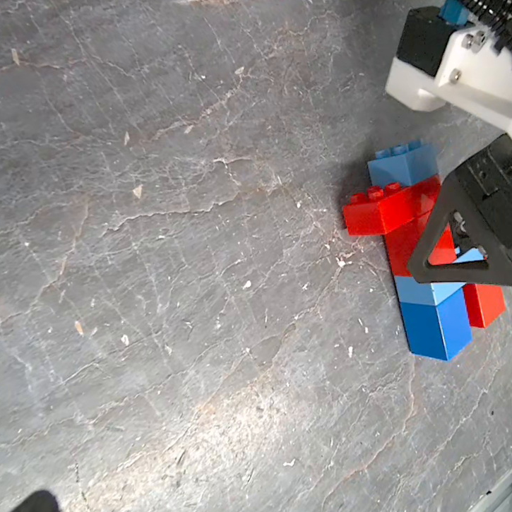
Measured from the camera, the light-blue lego brick at pixel 405,164 is 29.7 centimetres away.
In camera coordinates, the blue brick at pixel 438,331 has a depth of 32.2 centimetres.
A gripper closing on the blue brick at pixel 438,331 needs an opening of about 4.3 centimetres.
